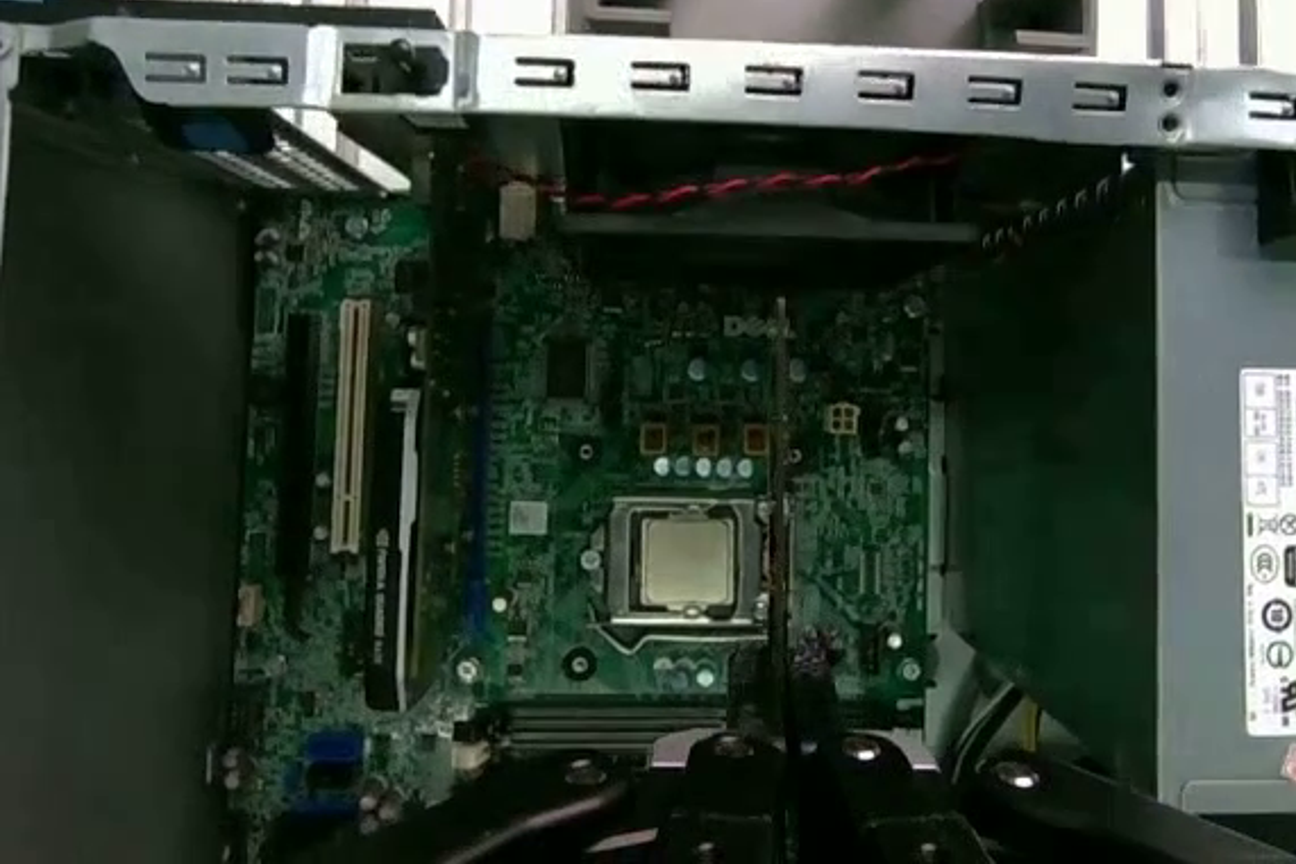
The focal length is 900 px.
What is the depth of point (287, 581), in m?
0.309
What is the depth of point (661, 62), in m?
0.173
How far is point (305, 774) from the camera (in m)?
0.307
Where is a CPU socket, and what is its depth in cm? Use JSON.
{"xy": [684, 552], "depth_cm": 31.7}
